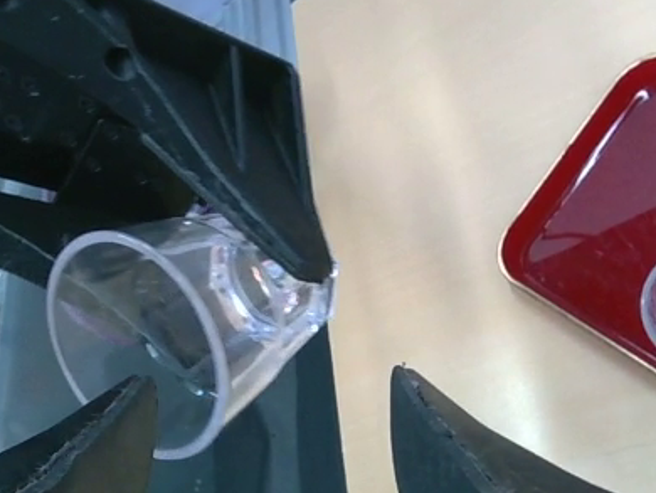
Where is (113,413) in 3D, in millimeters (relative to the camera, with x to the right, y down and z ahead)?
(-37, 29, 111)

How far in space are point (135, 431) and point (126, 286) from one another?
3.10 inches

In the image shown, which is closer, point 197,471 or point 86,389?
point 86,389

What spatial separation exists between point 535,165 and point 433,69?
135 mm

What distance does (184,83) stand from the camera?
0.669 ft

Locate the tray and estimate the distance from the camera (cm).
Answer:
(631, 179), 40.9 cm

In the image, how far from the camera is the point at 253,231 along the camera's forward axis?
0.187 m

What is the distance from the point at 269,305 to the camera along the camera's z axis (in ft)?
0.603

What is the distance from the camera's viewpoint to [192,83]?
0.686ft

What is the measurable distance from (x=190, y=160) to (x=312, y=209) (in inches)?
1.59

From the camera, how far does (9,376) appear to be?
2.581 feet

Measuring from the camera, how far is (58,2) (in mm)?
176

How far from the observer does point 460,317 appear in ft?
1.463

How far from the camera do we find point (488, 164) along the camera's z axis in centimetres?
47.9

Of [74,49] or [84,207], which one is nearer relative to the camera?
[74,49]

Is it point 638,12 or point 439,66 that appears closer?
point 638,12

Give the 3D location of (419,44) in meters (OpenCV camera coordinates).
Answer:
(0.075, -0.165, 0.564)

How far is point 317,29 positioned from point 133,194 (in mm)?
453
